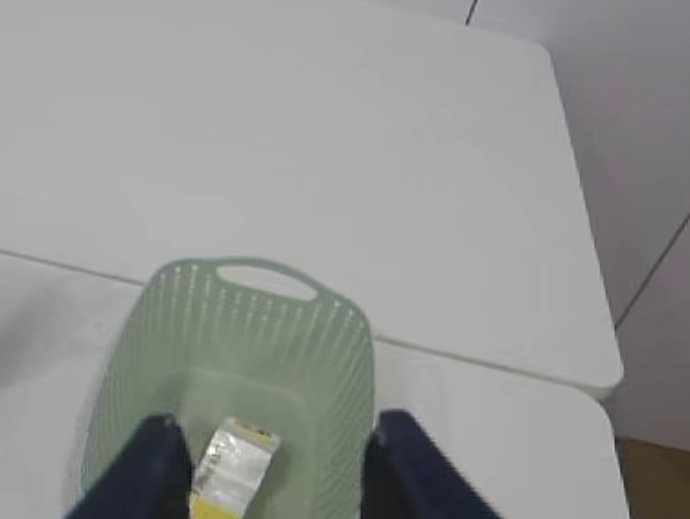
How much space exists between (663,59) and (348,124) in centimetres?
48.6

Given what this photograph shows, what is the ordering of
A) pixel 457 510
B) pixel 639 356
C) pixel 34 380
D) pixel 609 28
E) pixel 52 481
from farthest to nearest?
pixel 639 356
pixel 609 28
pixel 34 380
pixel 52 481
pixel 457 510

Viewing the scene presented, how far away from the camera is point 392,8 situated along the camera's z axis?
3.793ft

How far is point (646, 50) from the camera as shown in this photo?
1178mm

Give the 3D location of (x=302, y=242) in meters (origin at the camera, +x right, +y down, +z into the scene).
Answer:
(-0.036, -0.015, 0.773)

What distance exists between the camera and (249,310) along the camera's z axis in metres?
0.615

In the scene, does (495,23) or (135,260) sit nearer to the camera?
(135,260)

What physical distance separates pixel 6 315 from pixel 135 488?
1.909 ft

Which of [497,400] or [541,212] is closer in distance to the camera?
[497,400]

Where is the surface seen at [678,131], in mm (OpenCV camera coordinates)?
(446, -172, 1255)

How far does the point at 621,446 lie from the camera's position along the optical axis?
1.668 meters

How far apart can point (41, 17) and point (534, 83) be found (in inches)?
22.44

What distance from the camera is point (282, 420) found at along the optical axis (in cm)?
62.5

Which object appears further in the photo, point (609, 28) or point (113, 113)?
point (609, 28)

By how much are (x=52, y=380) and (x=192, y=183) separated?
257 mm

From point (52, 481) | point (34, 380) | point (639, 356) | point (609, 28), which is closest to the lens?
point (52, 481)

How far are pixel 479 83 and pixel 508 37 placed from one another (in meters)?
0.146

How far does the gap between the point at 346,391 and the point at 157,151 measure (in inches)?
13.29

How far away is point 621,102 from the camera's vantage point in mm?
1229

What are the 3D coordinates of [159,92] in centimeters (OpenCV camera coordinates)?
(-18.7, -16.8, 89.7)

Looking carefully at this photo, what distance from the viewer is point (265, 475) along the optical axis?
0.591 meters

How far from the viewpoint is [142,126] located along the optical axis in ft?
2.779

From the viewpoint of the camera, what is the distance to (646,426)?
5.502ft
